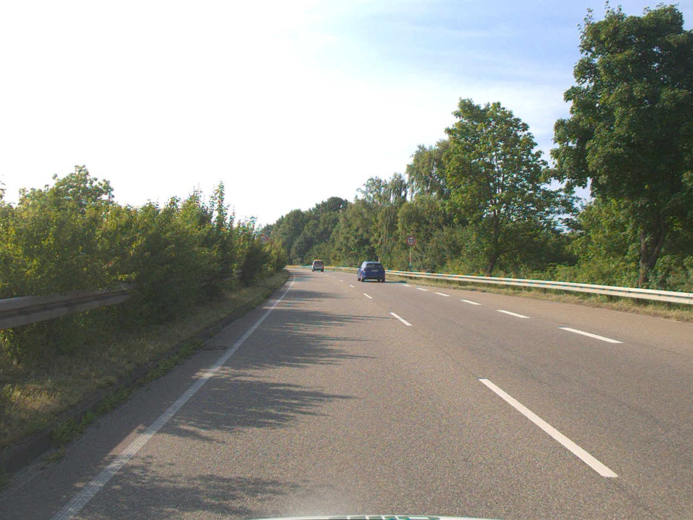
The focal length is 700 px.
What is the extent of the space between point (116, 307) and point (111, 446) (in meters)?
5.95

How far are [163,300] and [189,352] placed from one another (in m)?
1.87

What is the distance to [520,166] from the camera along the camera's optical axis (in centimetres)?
3823

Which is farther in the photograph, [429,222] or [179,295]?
[429,222]

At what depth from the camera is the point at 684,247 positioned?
1029 inches

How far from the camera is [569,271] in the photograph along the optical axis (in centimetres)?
3503

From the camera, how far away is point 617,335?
15175 millimetres

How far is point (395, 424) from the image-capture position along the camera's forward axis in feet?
22.0

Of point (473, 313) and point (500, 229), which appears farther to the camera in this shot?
point (500, 229)

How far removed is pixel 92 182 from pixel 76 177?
1.66m

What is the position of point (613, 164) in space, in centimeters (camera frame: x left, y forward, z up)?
(-943, 2472, 323)

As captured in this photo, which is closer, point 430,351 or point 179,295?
point 430,351

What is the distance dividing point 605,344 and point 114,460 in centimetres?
1054

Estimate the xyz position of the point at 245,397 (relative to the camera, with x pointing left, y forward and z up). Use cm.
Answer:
(113, 784, -146)

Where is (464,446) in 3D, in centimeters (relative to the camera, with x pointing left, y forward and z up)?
(-98, 587, -149)

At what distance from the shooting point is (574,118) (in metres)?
27.2

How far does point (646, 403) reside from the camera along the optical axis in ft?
25.7

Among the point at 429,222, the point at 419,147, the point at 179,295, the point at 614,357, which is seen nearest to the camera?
the point at 614,357

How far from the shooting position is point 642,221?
2575 centimetres

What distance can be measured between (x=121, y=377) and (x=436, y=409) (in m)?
3.62

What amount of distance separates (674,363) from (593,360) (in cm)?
121

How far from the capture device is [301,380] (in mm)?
9085

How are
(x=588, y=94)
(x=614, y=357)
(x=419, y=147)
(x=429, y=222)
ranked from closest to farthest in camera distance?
(x=614, y=357) < (x=588, y=94) < (x=429, y=222) < (x=419, y=147)
